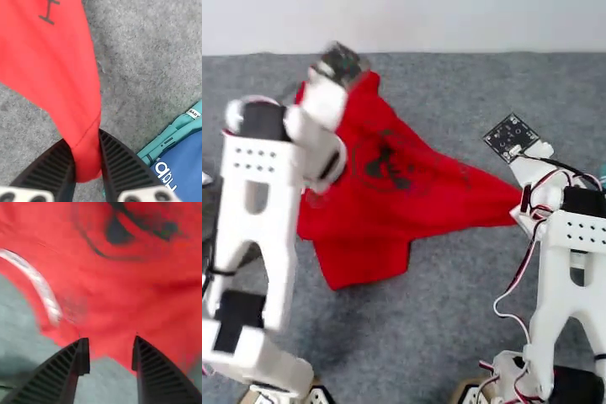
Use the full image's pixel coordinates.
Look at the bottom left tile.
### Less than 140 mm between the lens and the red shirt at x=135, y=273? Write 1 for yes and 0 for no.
0

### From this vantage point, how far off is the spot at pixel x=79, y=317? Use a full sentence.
The estimated depth of the spot at pixel x=79, y=317 from the camera is 259 mm.

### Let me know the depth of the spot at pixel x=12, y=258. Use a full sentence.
The distance from the camera to the spot at pixel x=12, y=258 is 263 mm.

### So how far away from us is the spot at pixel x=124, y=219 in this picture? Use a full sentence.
By my estimate, the spot at pixel x=124, y=219 is 243 mm from the camera.

